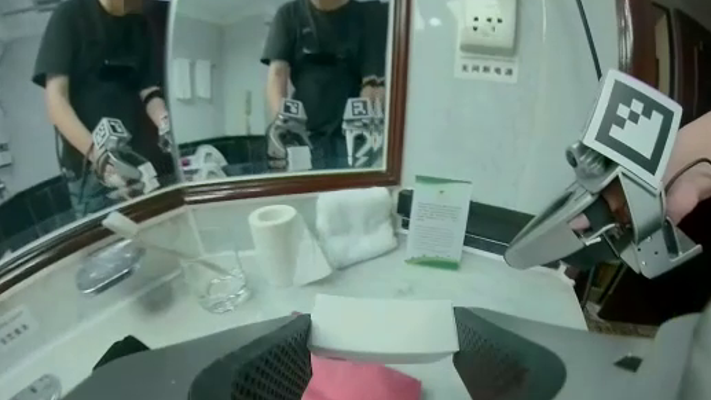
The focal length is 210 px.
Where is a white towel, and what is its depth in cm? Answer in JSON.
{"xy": [355, 224], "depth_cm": 34.5}
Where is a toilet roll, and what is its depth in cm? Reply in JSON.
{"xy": [292, 257], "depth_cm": 26.3}
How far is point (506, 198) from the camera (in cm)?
32.5
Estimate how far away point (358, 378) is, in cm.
15.6
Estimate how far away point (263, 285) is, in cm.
27.2
